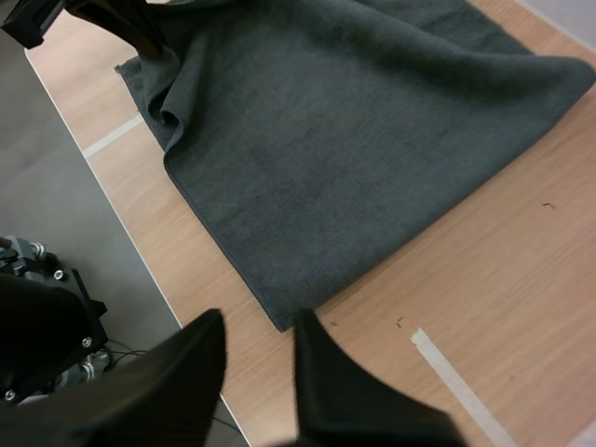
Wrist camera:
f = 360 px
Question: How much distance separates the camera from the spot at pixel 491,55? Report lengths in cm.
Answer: About 33.0 centimeters.

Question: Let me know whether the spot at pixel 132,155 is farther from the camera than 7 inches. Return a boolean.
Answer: True

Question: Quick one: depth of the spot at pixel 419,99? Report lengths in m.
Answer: About 0.346 meters.

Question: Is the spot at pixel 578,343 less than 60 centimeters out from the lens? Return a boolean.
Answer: True

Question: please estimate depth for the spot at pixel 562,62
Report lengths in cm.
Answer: About 31.4 centimeters.

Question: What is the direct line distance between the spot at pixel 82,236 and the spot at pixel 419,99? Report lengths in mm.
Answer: About 1131 millimeters.

